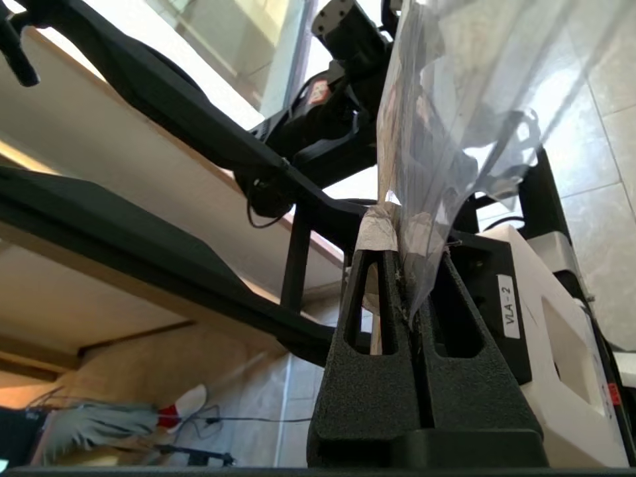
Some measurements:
For this image, is the camera closer to the spot at pixel (x=119, y=421) or not, when compared with the spot at pixel (x=624, y=196)?
nope
what depth is the spot at pixel (x=609, y=211) at
Reply in plain English.
The spot at pixel (x=609, y=211) sits 4.3 feet from the camera.
Check whether the distance from the camera to the spot at pixel (x=130, y=177) exceeds 3 feet.
yep
Estimate depth: the spot at pixel (x=603, y=169). Reply in plain English.
The spot at pixel (x=603, y=169) sits 4.6 feet from the camera.
What's the depth to the spot at pixel (x=356, y=147)? Reply in plain English.
The spot at pixel (x=356, y=147) appears at a camera distance of 1.8 feet.
Has the spot at pixel (x=615, y=247) got more than 2 feet of space between it and the camera?
yep
